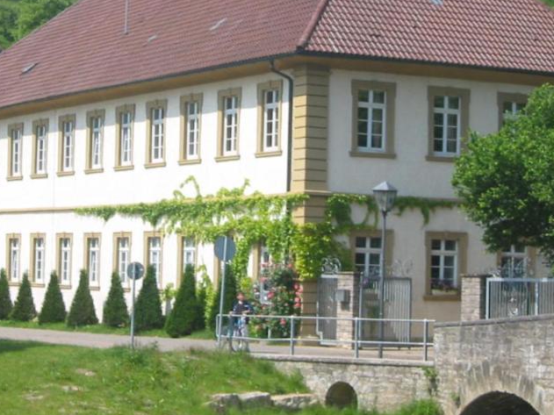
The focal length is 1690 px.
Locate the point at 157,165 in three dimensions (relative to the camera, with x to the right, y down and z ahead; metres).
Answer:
(-3.10, -1.09, 43.85)

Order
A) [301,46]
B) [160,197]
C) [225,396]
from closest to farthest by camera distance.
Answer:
[225,396], [301,46], [160,197]

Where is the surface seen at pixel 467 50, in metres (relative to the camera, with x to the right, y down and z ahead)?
(4.42, -3.64, 39.15)

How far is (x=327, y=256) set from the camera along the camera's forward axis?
37.2m

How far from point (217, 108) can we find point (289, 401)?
40.0ft

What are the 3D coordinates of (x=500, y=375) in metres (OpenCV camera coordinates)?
(3.71, 2.79, 28.16)

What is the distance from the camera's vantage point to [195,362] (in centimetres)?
3121

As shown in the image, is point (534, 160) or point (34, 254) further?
point (34, 254)

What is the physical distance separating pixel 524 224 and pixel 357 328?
13.1 feet

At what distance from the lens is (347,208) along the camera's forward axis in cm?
3750

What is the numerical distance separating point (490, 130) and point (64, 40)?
17973mm

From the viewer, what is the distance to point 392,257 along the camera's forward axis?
3807cm

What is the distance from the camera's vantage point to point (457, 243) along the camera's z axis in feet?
127

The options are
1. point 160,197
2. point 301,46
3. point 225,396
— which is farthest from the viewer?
point 160,197

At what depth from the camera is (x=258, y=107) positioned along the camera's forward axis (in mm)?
39288

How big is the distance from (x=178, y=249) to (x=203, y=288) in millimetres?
2187

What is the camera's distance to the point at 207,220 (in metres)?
41.1

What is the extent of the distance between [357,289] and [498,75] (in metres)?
7.51

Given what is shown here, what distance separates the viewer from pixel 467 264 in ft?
128

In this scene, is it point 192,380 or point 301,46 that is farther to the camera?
point 301,46

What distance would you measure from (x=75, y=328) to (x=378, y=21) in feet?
40.5

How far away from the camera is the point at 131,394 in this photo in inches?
1156

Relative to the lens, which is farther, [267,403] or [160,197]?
[160,197]
